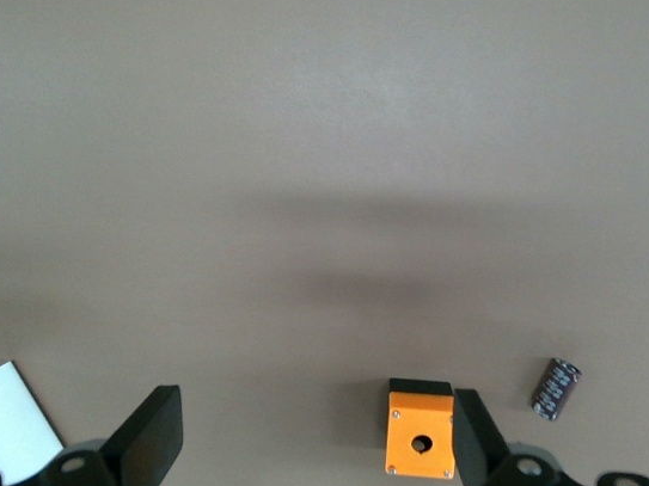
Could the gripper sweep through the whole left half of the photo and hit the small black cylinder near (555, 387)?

no

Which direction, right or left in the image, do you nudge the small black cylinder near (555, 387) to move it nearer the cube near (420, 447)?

left

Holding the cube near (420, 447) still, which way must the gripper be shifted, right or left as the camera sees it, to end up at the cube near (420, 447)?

right

